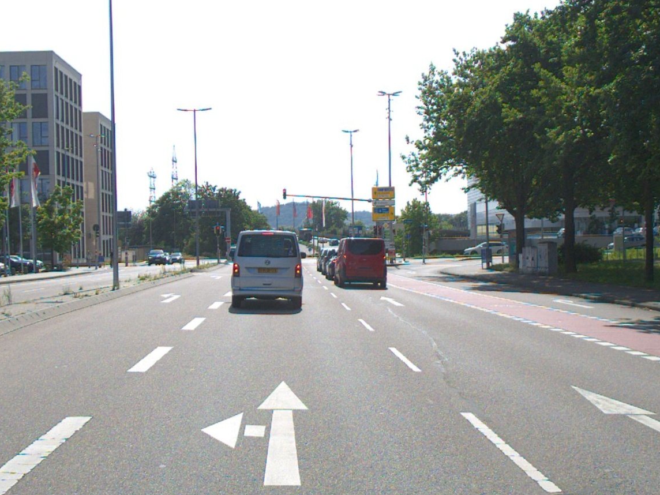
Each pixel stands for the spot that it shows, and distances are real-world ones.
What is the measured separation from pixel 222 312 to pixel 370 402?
12.5 metres

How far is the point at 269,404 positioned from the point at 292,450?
2212 millimetres

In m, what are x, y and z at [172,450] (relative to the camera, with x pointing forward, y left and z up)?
(6.87, 1.17, -1.44)

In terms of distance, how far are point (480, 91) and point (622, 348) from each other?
31.1 meters

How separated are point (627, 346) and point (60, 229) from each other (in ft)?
224

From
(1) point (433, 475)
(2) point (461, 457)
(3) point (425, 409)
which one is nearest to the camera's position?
(1) point (433, 475)

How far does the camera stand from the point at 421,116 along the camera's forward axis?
57704 mm

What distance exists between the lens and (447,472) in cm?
639

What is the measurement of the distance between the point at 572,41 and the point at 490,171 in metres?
22.3

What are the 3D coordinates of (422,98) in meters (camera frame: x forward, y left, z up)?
(59.18, -5.82, 8.99)

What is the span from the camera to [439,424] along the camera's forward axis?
26.8 ft

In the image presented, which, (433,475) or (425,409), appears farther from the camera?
(425,409)

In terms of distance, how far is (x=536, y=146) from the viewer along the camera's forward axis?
4152 cm

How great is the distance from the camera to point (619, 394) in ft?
33.4

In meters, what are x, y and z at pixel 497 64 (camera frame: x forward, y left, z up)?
(47.43, -8.47, 8.84)

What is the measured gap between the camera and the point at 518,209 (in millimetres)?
57351

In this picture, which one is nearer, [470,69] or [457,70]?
[470,69]

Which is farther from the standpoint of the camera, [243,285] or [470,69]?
[470,69]

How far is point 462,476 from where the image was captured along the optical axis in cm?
629

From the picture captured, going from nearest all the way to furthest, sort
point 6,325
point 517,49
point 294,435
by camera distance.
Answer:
point 294,435 → point 6,325 → point 517,49

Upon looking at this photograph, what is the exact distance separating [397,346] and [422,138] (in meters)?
47.2

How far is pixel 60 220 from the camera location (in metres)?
77.6

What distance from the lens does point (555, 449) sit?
7.25 m
